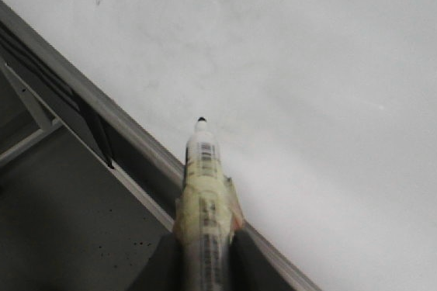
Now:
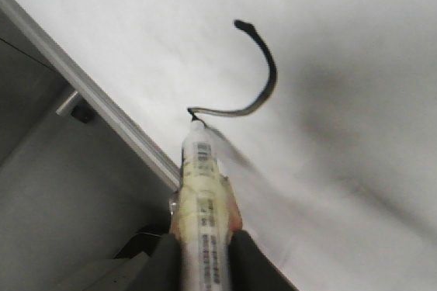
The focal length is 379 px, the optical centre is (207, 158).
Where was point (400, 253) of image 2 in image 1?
[280, 127]
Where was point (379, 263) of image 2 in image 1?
[271, 140]
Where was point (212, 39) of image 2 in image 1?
[195, 26]
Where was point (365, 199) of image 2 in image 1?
[264, 99]
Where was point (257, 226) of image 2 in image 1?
hidden
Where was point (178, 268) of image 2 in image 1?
on the gripper
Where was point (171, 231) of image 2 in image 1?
on the gripper
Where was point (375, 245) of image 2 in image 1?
[268, 129]
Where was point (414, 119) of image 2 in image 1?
[283, 48]
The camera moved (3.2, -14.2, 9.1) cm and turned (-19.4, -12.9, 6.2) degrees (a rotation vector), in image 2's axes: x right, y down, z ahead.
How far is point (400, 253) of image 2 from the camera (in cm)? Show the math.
Match in image 1: (280, 127)
Lens distortion: small
Without the rotation = (280, 127) rotated by (19.4, 12.9, -6.2) degrees = (375, -35)
Shift in y = -35 - 253 = -288 px
Pixels from centre = -35 - 158 = -193 px
Depth = (focal length · move down - pixels from centre · move ahead) / shift = (379 · (-14.2) - (-193) · 9.1) / (-288) = (-5381.8 - (-1756.3)) / (-288) = -3625.5 / (-288) = 12.6 cm
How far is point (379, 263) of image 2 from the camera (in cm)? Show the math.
Match in image 1: (271, 140)
Lens distortion: small
Without the rotation = (271, 140) rotated by (19.4, 12.9, -6.2) degrees = (364, -16)
Shift in y = -16 - 263 = -279 px
Pixels from centre = -16 - 158 = -174 px
Depth = (focal length · move down - pixels from centre · move ahead) / shift = (379 · (-14.2) - (-174) · 9.1) / (-279) = (-5381.8 - (-1583.4)) / (-279) = -3798.4 / (-279) = 13.6 cm
